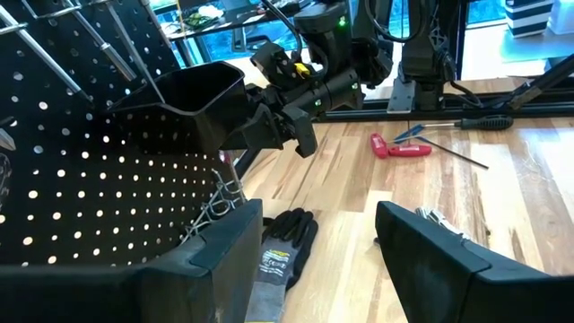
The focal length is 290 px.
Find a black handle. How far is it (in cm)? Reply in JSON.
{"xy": [493, 122], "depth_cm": 53.1}
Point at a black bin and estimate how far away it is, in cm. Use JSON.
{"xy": [182, 126], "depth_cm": 24.8}
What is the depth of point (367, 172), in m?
0.545
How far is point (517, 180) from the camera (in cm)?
44.0
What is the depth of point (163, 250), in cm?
34.3
